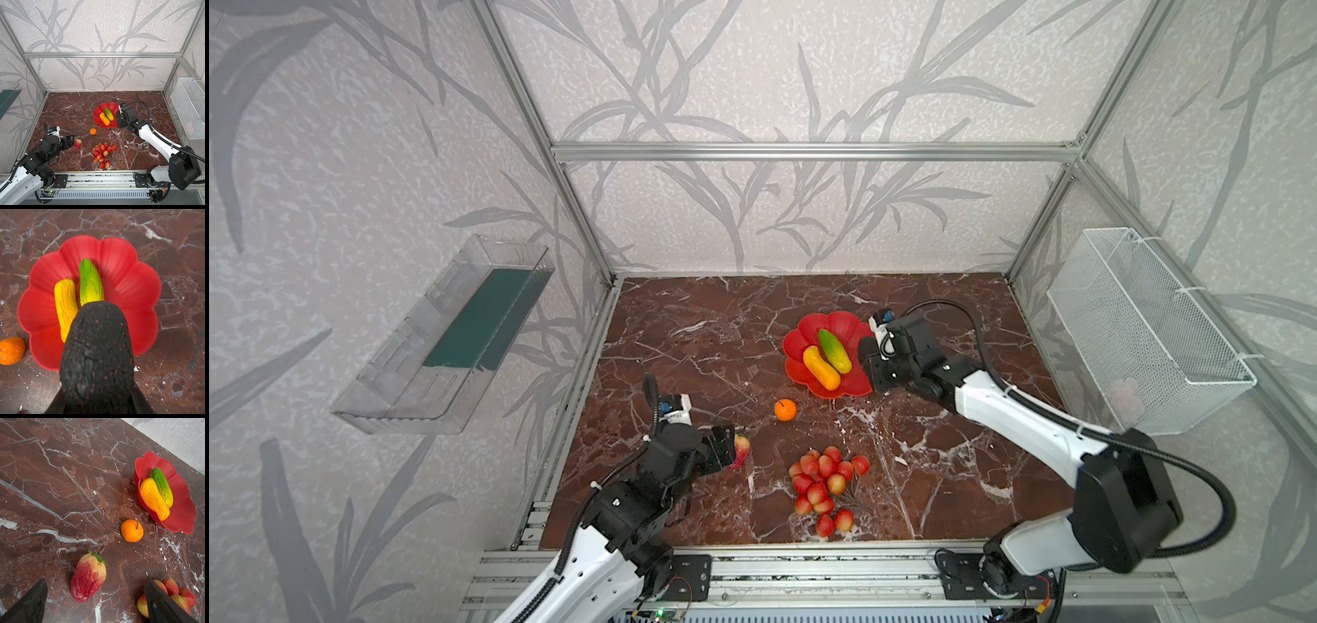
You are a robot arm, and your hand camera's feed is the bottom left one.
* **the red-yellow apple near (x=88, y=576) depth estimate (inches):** 6.6
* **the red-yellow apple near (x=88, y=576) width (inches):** 1.8
